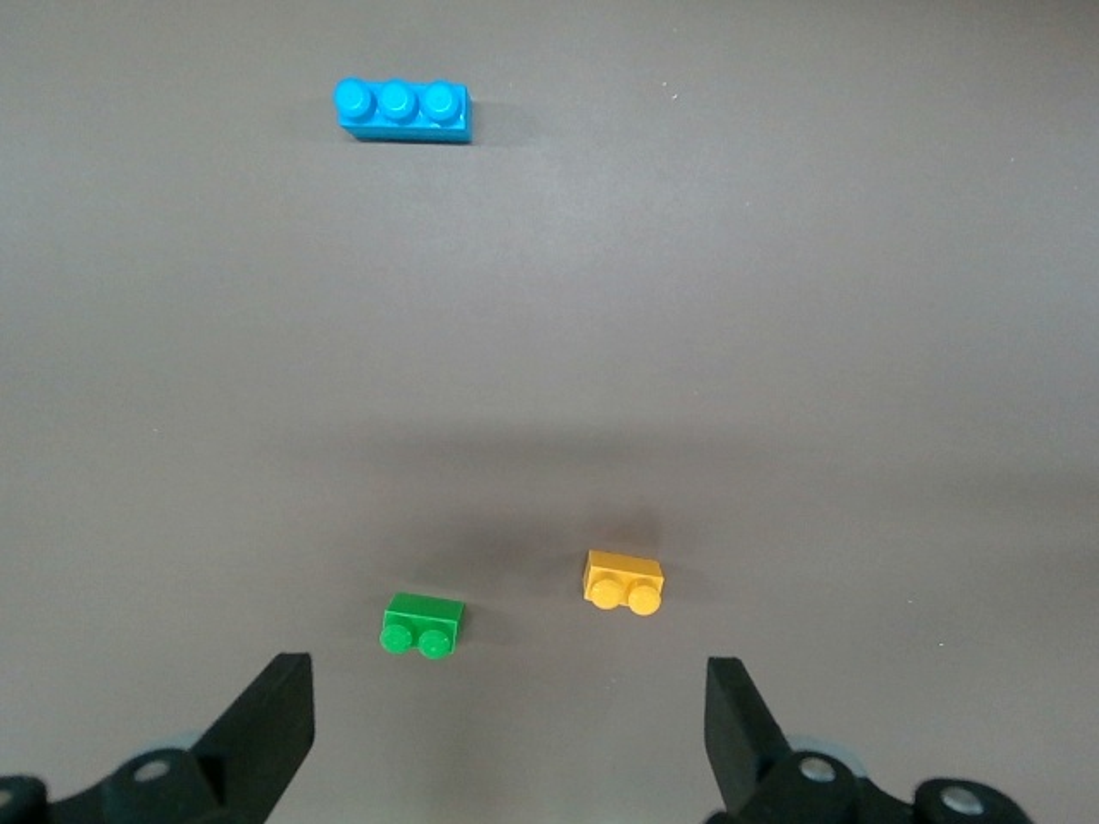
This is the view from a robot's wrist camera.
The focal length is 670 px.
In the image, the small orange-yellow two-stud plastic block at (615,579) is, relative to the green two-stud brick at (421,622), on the right.
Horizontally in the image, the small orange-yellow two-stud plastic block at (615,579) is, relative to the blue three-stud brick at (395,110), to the right.
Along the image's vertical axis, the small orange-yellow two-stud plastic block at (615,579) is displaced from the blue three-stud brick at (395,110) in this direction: down.
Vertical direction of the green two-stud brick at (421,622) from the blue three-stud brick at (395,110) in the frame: down
